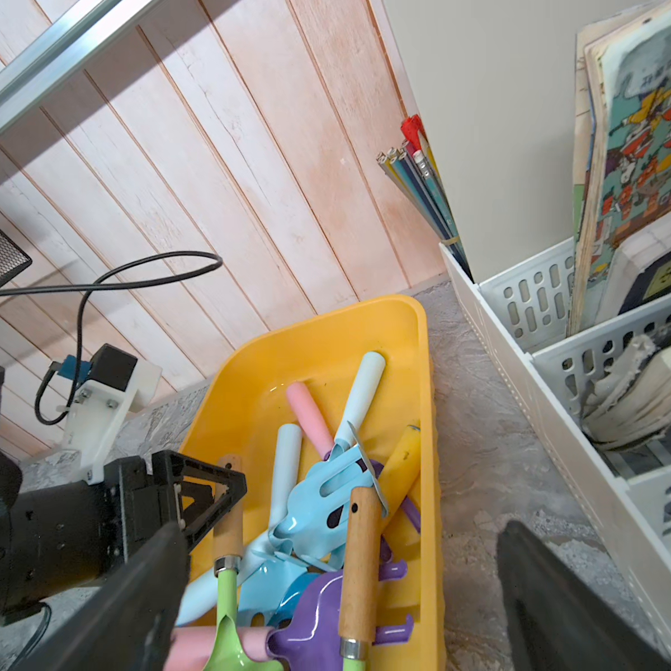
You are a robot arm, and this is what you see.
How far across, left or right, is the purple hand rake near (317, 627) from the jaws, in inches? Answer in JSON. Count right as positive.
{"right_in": -0.8}
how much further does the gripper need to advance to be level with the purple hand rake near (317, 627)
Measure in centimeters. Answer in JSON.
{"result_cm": 7.5}
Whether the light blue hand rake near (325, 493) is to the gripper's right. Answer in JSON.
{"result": false}
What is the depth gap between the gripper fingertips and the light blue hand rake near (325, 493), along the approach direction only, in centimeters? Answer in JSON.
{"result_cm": 15.8}
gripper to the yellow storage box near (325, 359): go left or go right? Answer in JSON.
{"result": "left"}
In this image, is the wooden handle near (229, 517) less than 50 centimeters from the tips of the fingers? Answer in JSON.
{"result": true}
